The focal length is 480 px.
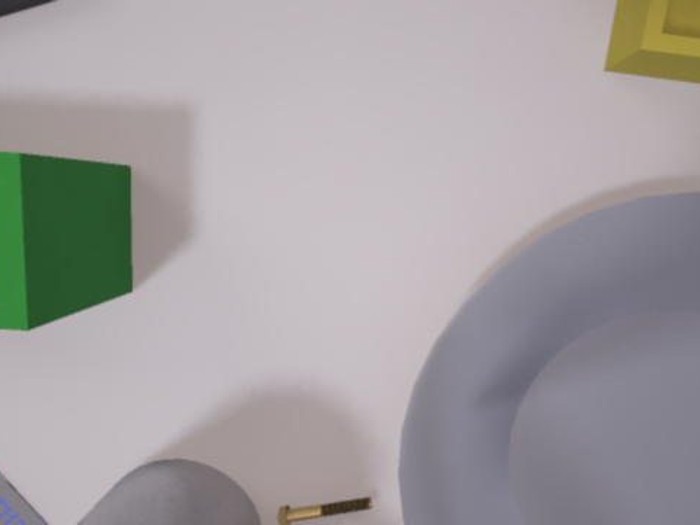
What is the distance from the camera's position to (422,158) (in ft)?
0.583

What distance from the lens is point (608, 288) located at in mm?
169

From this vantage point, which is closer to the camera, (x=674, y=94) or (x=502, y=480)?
(x=674, y=94)

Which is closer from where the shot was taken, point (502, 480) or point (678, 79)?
point (678, 79)

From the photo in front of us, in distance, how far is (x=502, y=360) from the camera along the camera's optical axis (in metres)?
0.175

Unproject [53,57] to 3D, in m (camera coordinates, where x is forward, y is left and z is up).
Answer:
(0.185, 0.109, 0.076)

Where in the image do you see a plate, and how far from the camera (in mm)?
(643,375), 177 mm

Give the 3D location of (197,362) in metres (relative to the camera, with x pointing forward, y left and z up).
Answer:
(0.197, 0.061, -0.040)

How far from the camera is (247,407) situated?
197mm

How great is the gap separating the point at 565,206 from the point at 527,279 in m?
0.034

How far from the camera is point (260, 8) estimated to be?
17.6cm

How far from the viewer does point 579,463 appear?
0.605 feet

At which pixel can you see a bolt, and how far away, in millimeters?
(323, 511), 195 millimeters

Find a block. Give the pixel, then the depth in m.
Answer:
(16, 236), 0.137 m

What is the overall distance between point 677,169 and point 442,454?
5.40 inches

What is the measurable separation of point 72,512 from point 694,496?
0.838ft

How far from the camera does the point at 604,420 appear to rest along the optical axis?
0.181 meters

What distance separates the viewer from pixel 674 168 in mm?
170
